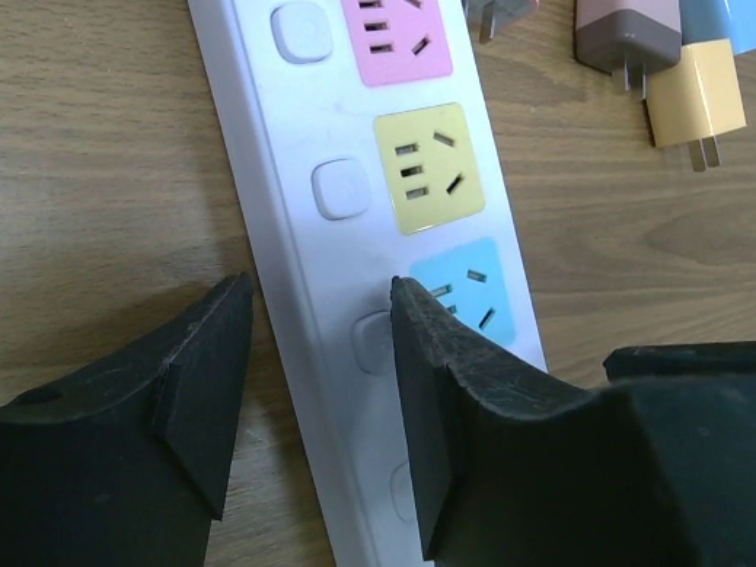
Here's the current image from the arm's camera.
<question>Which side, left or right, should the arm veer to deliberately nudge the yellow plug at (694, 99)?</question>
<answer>Right</answer>
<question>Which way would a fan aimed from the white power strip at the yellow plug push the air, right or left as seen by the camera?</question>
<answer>Right</answer>
